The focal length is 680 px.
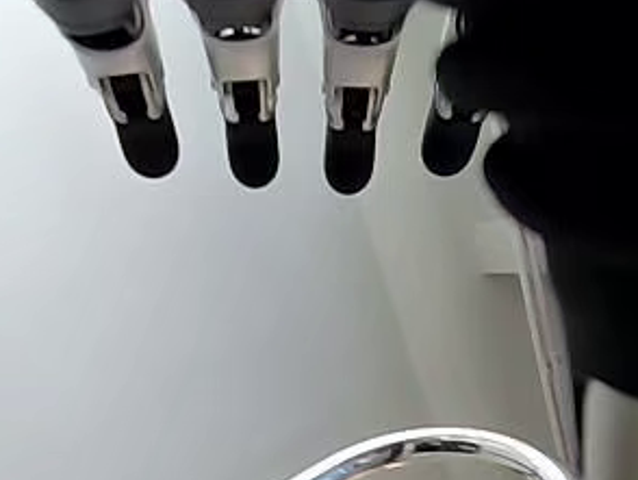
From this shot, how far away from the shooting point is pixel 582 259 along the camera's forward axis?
0.203 feet

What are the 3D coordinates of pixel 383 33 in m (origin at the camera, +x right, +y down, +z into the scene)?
(0.014, -0.042, 0.151)

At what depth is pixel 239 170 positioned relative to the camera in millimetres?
210

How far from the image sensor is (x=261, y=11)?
14.1cm

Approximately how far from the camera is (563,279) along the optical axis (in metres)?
0.07

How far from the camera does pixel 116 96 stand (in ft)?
0.55

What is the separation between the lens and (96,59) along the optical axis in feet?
0.49

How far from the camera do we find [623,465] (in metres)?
0.07

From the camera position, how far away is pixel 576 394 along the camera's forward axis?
7.4cm

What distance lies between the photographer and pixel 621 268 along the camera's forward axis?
5.9 centimetres
